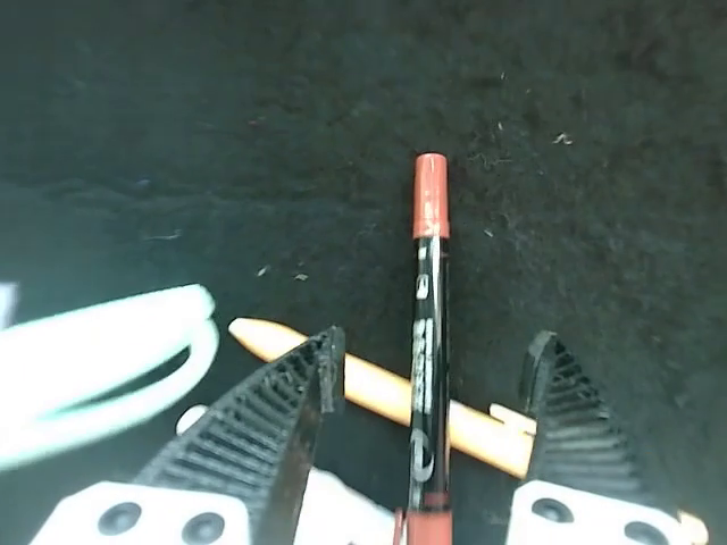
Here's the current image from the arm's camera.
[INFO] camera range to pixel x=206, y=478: 87 mm
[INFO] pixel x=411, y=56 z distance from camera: 196 mm
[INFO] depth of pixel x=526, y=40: 187 mm
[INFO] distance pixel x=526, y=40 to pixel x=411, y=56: 42 mm
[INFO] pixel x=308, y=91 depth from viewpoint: 203 mm
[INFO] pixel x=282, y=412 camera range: 102 mm
